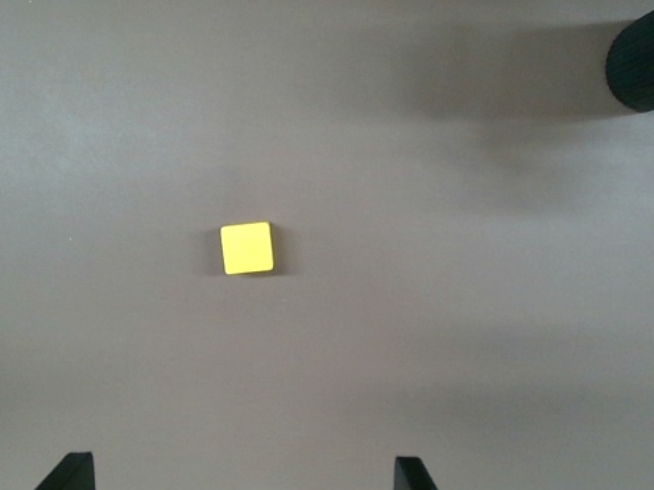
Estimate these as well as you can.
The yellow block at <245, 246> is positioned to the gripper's left.
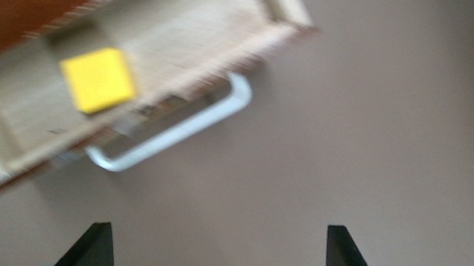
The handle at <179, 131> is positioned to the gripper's left.
